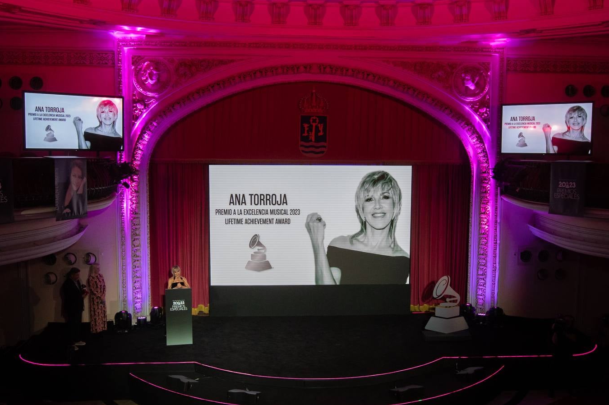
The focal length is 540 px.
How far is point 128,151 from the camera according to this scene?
930 centimetres

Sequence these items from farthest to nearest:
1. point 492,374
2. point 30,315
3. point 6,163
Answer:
point 30,315 → point 492,374 → point 6,163

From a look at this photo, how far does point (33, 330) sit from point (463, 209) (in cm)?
783

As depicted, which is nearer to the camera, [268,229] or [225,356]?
[225,356]

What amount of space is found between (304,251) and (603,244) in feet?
15.9

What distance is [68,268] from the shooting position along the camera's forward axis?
9178 mm

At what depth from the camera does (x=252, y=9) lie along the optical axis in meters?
9.12

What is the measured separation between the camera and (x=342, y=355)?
8.39 m

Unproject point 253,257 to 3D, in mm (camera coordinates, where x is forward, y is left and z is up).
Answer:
(9929, 936, -1002)

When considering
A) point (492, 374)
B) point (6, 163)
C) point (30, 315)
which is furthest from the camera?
point (30, 315)

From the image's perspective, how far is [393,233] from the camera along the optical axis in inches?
393

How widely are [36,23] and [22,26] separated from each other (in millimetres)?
717

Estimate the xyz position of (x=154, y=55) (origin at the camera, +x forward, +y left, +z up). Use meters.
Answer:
(9.25, 2.56, 2.50)

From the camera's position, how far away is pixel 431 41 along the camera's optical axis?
925 cm

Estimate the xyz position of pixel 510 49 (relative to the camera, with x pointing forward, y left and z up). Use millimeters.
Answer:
(9408, -3567, 2645)

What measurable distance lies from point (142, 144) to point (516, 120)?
6348 millimetres

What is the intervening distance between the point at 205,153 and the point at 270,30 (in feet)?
7.83

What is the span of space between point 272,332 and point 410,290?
107 inches

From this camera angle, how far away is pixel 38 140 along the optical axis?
26.2 ft

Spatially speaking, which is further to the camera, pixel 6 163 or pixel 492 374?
pixel 492 374

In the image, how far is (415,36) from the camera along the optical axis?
9157 millimetres

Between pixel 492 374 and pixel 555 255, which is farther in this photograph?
pixel 555 255

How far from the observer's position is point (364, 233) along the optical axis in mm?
9961
